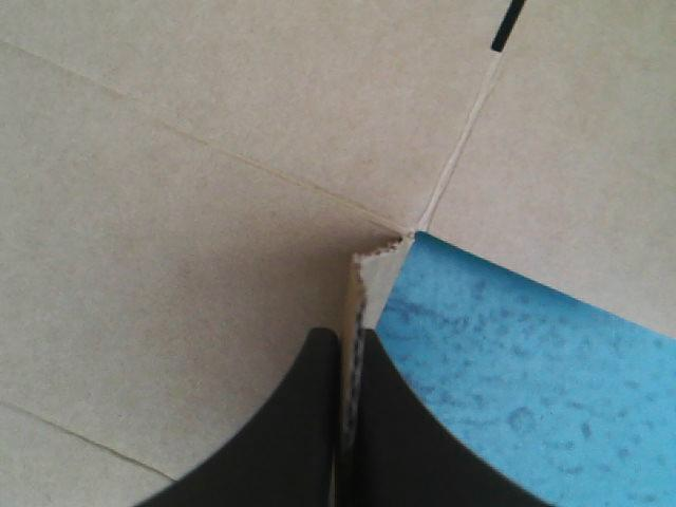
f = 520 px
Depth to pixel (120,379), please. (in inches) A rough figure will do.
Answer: ~7 inches
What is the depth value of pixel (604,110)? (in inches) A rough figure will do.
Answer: ~7 inches
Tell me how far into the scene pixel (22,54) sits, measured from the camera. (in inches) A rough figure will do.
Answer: ~7 inches
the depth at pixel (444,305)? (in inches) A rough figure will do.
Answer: ~7 inches
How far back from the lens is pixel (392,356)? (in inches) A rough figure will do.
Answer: ~7 inches
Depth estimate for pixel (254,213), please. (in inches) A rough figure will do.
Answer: ~7 inches
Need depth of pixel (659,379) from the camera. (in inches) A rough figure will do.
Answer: ~7 inches
